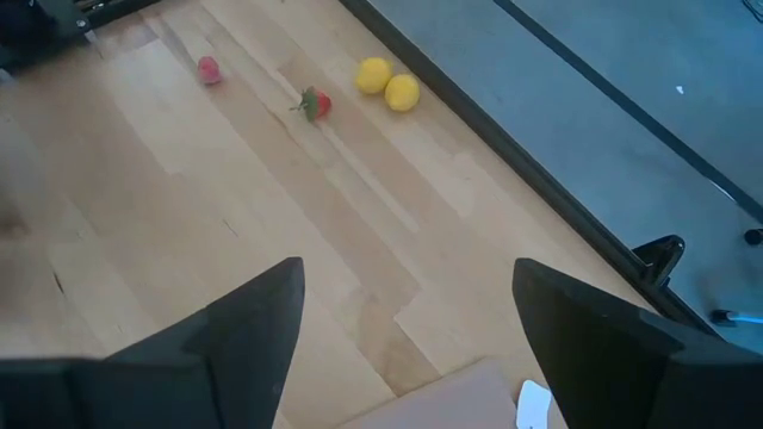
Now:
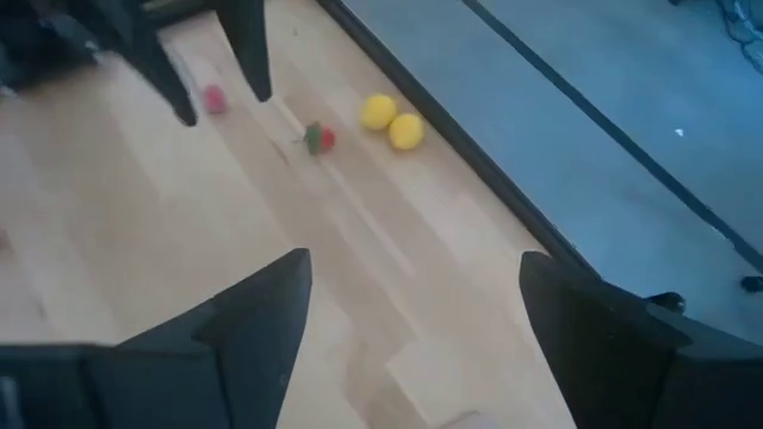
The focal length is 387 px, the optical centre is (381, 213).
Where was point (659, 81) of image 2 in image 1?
[658, 38]
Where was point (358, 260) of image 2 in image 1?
[362, 220]
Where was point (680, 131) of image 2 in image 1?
[680, 88]
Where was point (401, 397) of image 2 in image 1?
[411, 347]
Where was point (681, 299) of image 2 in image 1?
[681, 241]
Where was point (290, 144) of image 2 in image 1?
[287, 112]
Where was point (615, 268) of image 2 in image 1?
[618, 229]
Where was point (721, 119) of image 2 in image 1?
[722, 73]
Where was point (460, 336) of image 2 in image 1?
[466, 287]
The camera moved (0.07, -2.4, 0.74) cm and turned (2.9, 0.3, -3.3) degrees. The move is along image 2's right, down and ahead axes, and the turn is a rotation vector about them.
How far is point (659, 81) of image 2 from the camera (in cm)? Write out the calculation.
Match in image 1: (658, 38)
Lens distortion: small
Corrected for the turn = (658, 38) rotated by (-2.9, -0.3, 3.3) degrees = (658, 77)
Disparity in y = 77 - 81 = -4 px, too small to triangulate
Depth by eye: about 193.9 cm
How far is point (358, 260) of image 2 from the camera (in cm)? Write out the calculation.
Match in image 1: (362, 220)
Lens distortion: small
Corrected for the turn = (362, 220) rotated by (-2.9, -0.3, 3.3) degrees = (359, 238)
Disparity in y = 238 - 260 = -22 px
Pixels from centre = 238 - 213 = 25 px
Depth = (focal length * move down - pixels from centre * move ahead) / disparity = (387 * (-2.4) - 25 * 0.74) / (-22) = (-928.8 - 18.5) / (-22) = -947.3 / (-22) = 43.1 cm
